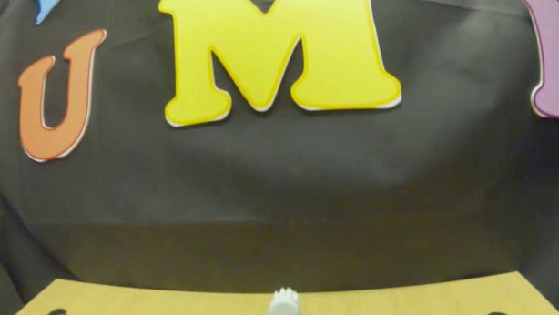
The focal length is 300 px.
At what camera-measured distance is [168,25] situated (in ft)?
1.432

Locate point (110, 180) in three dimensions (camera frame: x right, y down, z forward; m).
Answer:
(-0.304, 0.029, 0.464)

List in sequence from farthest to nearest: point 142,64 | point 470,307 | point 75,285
point 75,285 → point 142,64 → point 470,307

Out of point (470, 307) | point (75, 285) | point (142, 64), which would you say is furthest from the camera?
point (75, 285)

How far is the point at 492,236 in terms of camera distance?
0.390m

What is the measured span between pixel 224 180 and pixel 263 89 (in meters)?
0.165

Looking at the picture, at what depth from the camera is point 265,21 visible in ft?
1.337

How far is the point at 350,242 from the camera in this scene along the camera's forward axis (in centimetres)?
42.6

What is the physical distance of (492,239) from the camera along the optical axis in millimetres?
392

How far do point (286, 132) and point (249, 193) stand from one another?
0.379 ft

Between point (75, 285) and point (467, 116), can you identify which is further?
point (75, 285)

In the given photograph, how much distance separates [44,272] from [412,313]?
869 mm

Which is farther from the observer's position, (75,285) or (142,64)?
(75,285)

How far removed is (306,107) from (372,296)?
1.204 ft

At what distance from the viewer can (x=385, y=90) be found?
384mm

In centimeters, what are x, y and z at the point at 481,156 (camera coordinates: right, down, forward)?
(29.8, -2.3, 36.4)

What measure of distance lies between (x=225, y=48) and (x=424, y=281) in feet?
1.829

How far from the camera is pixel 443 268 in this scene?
0.420m

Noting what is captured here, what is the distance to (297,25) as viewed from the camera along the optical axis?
0.399m

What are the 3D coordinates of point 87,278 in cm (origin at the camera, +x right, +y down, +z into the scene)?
(-45.5, 28.0, 51.5)

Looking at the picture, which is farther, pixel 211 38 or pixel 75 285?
pixel 75 285

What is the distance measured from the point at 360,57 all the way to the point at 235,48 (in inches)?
7.20

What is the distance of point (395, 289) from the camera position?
1.429 feet
